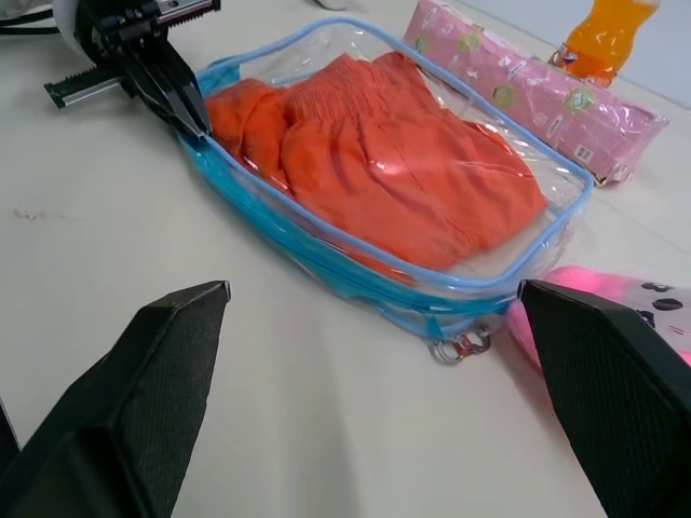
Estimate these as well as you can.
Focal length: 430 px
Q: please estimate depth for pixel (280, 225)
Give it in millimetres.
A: 227 mm
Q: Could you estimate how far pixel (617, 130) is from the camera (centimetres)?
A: 36.7 cm
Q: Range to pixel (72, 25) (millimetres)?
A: 257 mm
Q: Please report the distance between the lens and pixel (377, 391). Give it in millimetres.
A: 193 mm
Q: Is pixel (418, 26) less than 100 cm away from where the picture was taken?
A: yes
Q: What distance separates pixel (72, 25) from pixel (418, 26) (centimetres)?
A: 34.6 cm
